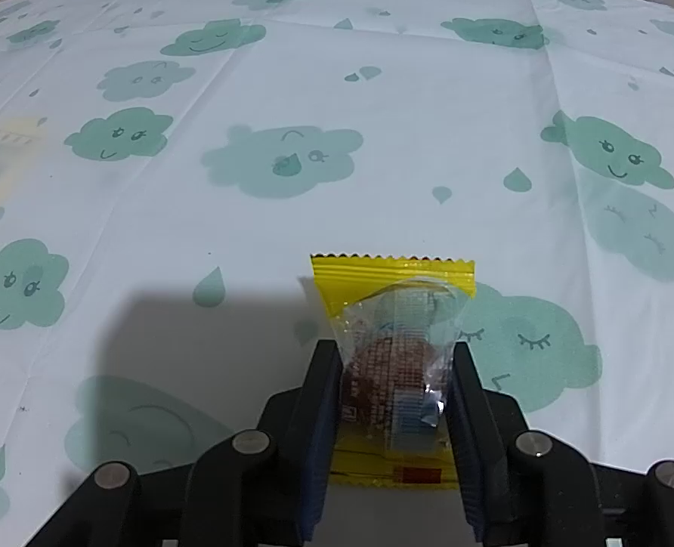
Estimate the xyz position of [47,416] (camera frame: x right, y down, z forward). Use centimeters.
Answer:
(-9.5, 4.8, 12.6)

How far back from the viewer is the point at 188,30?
0.272m

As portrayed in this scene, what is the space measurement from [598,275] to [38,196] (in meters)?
0.240

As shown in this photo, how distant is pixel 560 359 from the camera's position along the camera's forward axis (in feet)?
0.416

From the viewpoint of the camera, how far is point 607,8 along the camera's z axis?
278 millimetres

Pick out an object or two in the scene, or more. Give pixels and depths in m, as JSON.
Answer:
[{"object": "yellow-wrapped snack", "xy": [394, 292], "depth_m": 0.113}]

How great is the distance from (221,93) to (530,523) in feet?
0.732

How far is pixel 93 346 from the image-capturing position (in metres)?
0.141

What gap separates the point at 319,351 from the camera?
0.107 meters

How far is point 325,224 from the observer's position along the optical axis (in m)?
0.164

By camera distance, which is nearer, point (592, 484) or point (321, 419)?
point (592, 484)

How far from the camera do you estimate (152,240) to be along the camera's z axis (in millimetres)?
165

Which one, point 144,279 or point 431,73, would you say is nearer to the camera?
point 144,279

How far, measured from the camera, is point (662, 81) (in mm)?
214

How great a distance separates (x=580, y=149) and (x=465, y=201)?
0.219 ft

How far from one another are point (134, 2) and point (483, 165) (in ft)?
1.100

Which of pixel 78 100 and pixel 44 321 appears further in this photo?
pixel 78 100

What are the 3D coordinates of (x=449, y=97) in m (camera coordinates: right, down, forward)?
(0.053, -0.084, 0.205)
